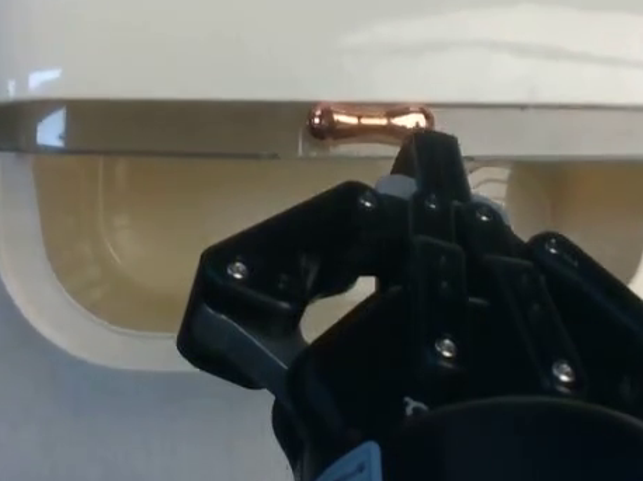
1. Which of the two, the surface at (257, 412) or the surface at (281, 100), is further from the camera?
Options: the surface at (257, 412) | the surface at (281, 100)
the surface at (257, 412)
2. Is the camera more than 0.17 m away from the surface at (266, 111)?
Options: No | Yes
Yes
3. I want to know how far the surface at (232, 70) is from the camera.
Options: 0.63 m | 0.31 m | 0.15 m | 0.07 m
0.31 m
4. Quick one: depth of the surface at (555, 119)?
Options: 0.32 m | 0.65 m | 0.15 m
0.32 m
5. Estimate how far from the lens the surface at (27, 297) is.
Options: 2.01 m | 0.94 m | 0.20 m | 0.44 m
0.44 m
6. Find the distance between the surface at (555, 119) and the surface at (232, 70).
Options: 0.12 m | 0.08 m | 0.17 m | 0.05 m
0.12 m
